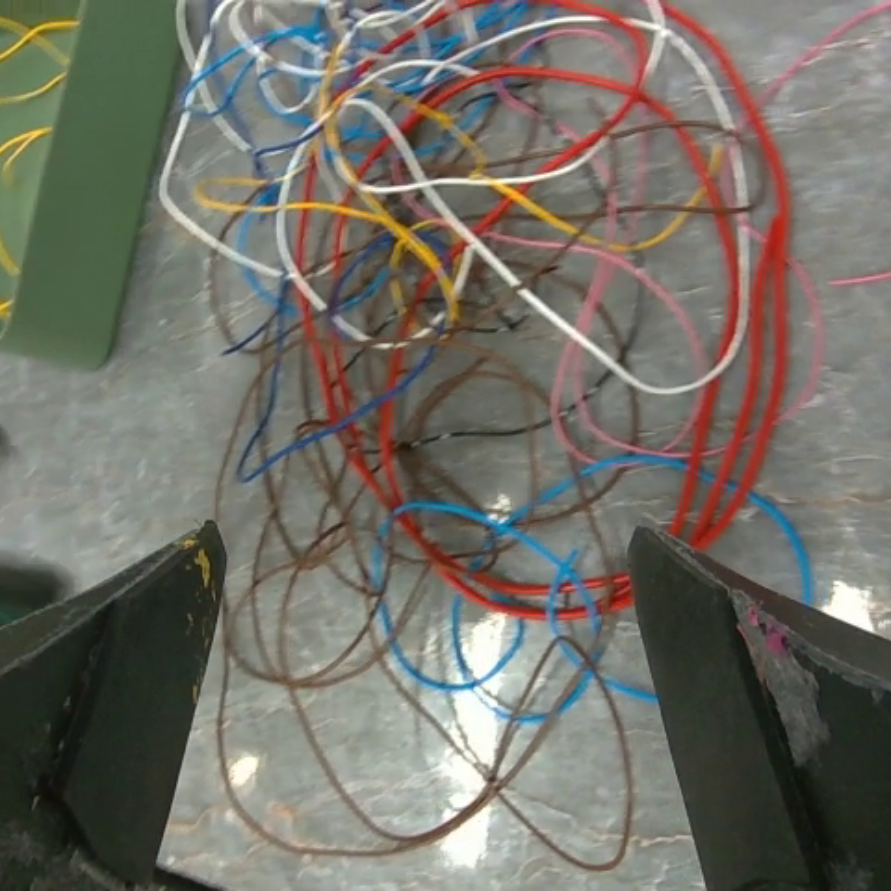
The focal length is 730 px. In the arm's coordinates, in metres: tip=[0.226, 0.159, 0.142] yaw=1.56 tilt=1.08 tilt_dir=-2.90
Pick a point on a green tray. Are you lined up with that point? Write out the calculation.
Green tray: pixel (73, 203)
Going straight down, the gripper lands at: (577, 554)
Error right in the image ≈ -0.216 m
Error up in the image ≈ 0.163 m
Image right, in the arm's axes = (cos(yaw), sin(yaw)) = (cos(1.56), sin(1.56)) = (0.011, 1.000)
Image up, in the arm's axes = (-sin(yaw), cos(yaw)) = (-1.000, 0.011)
Move = error right × image right + error up × image up = -0.216 × (0.011, 1.000) + 0.163 × (-1.000, 0.011) = (-0.165, -0.214) m
Target = tip + move = (0.226, 0.159) + (-0.165, -0.214) = (0.061, -0.055) m
Length of the move = √((-0.165)² + (-0.214)²) = 0.270 m
Lined up (within 0.02 m)? 0.270 ≥ 0.02, so no
